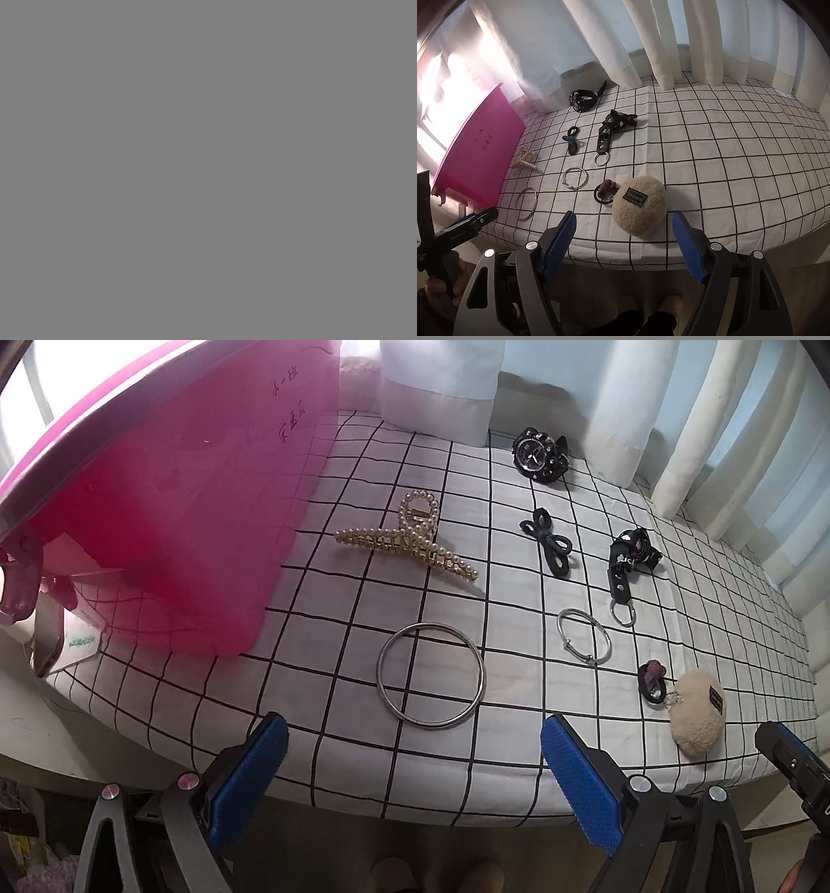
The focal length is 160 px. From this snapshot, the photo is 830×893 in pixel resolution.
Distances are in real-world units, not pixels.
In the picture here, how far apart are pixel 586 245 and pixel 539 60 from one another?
43.0 centimetres

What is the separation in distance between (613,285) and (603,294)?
94 mm

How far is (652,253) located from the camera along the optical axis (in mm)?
179

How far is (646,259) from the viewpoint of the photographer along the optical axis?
181 mm

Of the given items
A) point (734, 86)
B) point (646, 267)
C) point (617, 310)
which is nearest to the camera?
point (646, 267)

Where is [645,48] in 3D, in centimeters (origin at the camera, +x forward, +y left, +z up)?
(25.1, -4.4, 26.7)

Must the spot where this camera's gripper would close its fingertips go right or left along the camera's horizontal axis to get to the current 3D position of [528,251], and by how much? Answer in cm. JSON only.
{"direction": "left", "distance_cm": 5.2}

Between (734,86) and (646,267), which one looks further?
(734,86)

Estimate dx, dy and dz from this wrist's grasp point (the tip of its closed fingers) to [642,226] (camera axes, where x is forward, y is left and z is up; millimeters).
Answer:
(38, -18, -18)

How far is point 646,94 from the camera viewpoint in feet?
1.094

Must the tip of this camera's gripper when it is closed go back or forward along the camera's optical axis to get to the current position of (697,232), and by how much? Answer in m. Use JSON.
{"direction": "back", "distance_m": 0.046}

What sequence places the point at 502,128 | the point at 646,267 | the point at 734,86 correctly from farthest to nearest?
the point at 502,128, the point at 734,86, the point at 646,267

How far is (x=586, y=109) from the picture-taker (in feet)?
1.182

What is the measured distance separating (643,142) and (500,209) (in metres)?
0.360

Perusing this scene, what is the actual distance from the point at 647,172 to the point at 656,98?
0.194 metres

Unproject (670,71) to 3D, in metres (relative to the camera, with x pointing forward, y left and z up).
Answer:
(0.292, -0.104, 0.236)

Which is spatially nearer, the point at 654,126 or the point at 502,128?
the point at 654,126

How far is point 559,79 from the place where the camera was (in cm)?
35.7

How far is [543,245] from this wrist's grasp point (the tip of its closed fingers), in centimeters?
7.2

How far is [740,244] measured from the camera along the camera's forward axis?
0.489 ft

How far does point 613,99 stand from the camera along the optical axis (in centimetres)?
36.1

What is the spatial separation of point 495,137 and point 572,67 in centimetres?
28.9

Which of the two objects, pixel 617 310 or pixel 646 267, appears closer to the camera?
pixel 646 267

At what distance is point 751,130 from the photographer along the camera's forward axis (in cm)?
21.8

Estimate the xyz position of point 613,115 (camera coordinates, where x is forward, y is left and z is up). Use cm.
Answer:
(27.3, 1.9, 11.1)

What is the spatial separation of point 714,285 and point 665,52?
37.5cm

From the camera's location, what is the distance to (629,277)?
79.3 cm
